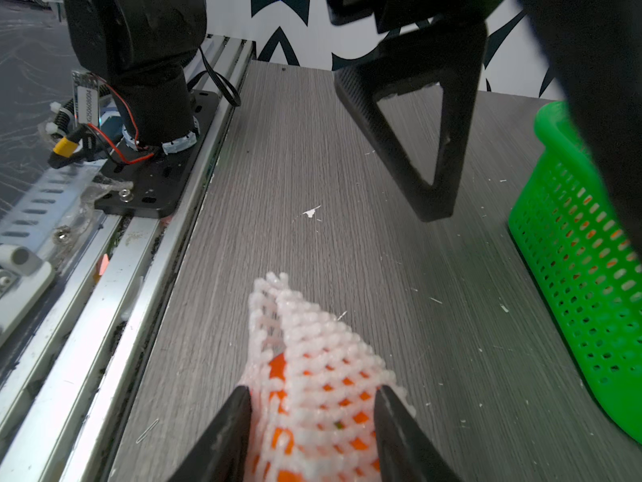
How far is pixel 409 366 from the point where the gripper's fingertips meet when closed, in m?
0.108

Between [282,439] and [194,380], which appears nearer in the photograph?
[282,439]

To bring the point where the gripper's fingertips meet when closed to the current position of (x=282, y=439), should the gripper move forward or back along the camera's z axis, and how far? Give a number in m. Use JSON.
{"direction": "back", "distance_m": 0.022}

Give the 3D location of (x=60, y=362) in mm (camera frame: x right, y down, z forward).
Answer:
(-154, 67, 156)

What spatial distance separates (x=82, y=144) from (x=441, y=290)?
0.319m

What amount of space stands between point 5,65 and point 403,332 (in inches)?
20.76

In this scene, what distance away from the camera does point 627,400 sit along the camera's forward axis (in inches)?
6.33

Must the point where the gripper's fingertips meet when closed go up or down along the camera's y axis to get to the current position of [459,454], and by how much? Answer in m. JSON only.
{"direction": "down", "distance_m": 0.063}

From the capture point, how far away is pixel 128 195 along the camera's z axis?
222 mm

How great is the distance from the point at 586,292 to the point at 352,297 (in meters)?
0.157

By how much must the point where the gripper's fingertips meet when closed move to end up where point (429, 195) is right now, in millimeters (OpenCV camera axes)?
(52, -71, 32)

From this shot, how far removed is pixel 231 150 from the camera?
0.984 ft

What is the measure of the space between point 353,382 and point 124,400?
144 millimetres

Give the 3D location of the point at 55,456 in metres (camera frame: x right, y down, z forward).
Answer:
(-0.133, 0.101, 0.132)

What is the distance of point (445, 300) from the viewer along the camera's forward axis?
21.5 cm

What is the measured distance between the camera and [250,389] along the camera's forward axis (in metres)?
0.082

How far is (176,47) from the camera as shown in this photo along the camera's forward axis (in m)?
0.214

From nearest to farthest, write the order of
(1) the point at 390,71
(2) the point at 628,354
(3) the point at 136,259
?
(1) the point at 390,71, (2) the point at 628,354, (3) the point at 136,259

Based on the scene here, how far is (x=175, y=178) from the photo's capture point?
0.806 feet

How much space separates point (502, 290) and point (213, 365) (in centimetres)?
23.1

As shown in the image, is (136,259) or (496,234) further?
(496,234)

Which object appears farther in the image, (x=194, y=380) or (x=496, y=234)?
(x=496, y=234)

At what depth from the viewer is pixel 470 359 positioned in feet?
0.620

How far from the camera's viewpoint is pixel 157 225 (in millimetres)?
226

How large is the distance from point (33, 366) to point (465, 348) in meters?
0.273

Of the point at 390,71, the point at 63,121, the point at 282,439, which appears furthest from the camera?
the point at 63,121

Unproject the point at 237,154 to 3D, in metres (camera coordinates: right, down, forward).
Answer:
(-0.093, -0.090, 0.298)
